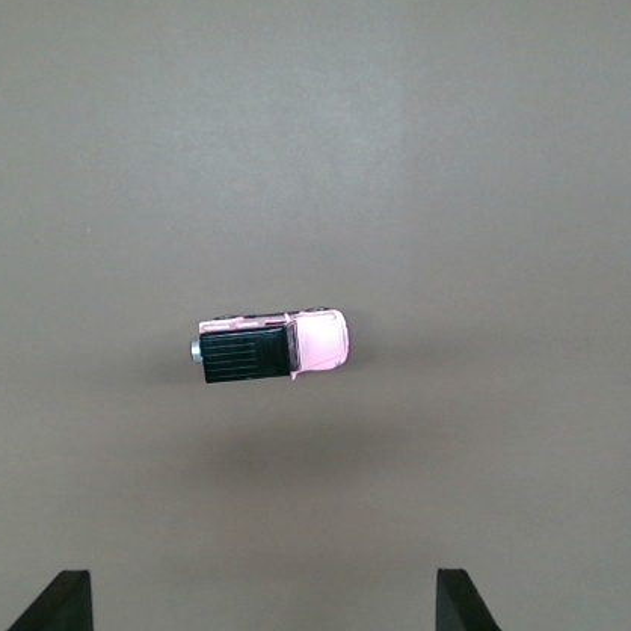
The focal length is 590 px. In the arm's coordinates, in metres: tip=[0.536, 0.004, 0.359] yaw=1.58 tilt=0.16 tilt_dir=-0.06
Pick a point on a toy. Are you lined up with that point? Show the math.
Toy: pixel (292, 344)
Spot straight below the gripper: (293, 340)
Error right in the image ≈ -0.001 m
Error up in the image ≈ -0.005 m
Image right, in the arm's axes = (cos(yaw), sin(yaw)) = (cos(1.58), sin(1.58)) = (-0.009, 1.000)
Image up, in the arm's axes = (-sin(yaw), cos(yaw)) = (-1.000, -0.009)
Move = error right × image right + error up × image up = -0.001 × (-0.009, 1.000) + (-0.005) × (-1.000, -0.009) = (0.005, -0.001) m
New position = tip + move = (0.536, 0.004) + (0.005, -0.001) = (0.541, 0.003) m
Distance to move = √(0.005² + (-0.001)²) = 0.005 m
Lined up (within 0.02 m)? 0.005 < 0.02, so yes
